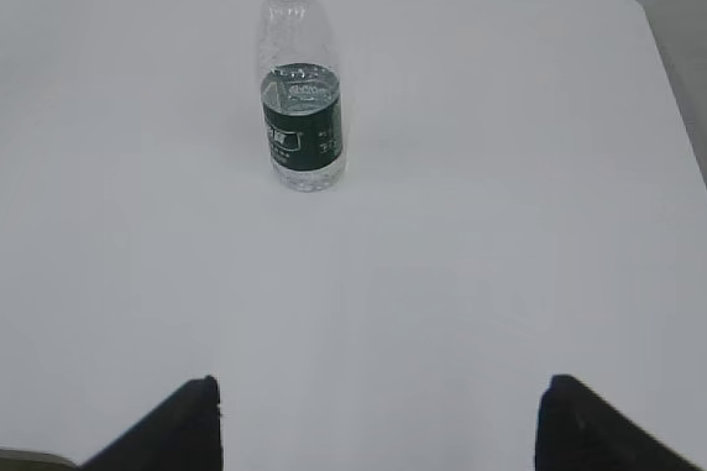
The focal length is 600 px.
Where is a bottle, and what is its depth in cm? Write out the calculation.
Location: (297, 53)
Opposite edges: (261, 95), (339, 90)
Size in the image = √((339 - 261)² + (95 - 90)²) = 78 px
Real size ≈ 5.1 cm
Depth = focal length × real size / size in the image = 600 × 5.1 / 78 = 39.2 cm
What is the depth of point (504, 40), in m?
0.577
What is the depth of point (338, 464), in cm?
33.8
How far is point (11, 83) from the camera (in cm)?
51.7
